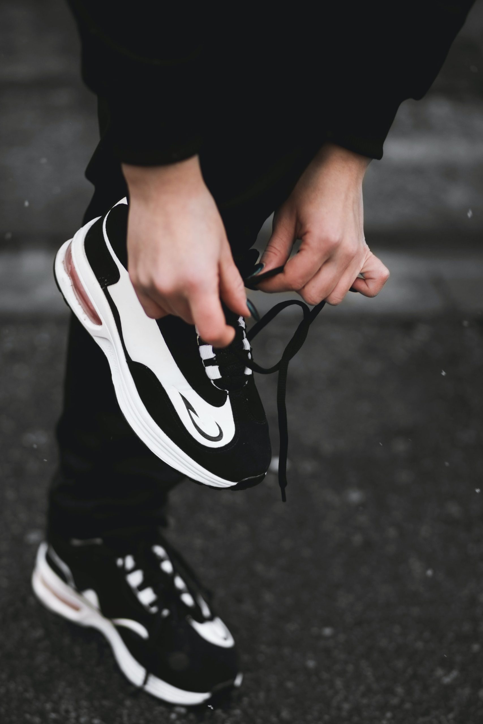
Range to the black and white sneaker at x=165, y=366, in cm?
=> The depth is 77.6 centimeters.
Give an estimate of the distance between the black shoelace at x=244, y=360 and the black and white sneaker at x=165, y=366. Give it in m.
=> ~0.068 meters
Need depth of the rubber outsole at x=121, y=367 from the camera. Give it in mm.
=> Approximately 782 millimeters.
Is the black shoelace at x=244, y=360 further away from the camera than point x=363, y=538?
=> No
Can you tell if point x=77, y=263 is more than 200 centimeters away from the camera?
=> No
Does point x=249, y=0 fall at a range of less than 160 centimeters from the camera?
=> Yes
